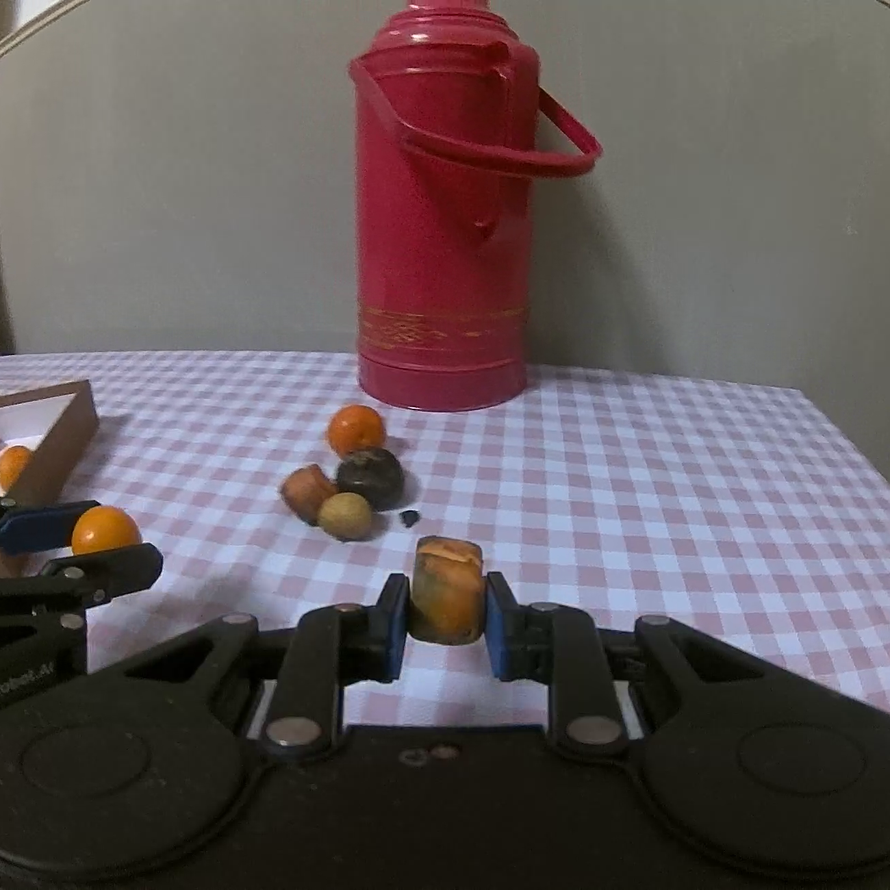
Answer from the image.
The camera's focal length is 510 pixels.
Query: Is the small yellow fruit located at (346, 514) narrow enough to fit in a gripper that opens to 5 cm?
Result: Yep.
Query: In the picture, would the pink-and-white checked cloth located at (722, 508) be moved right or left to get to the small yellow fruit located at (346, 514)?
Result: Left.
Query: Toward the brown fruit located at (307, 486): must the pink-and-white checked cloth located at (722, 508) shift left or right in the frame?
Result: Left.
